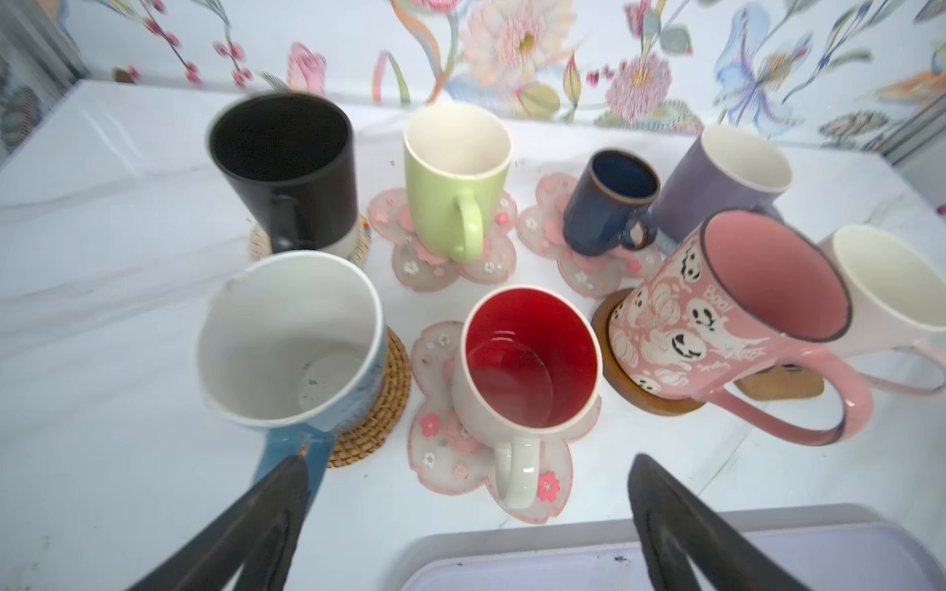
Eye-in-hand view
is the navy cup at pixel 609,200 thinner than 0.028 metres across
no
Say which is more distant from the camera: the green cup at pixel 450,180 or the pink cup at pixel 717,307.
the green cup
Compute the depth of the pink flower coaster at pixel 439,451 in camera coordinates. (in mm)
236 millimetres
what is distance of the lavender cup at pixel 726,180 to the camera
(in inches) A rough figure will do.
11 inches
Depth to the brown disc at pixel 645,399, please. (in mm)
267 millimetres
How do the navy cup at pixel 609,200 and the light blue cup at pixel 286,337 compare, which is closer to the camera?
the light blue cup
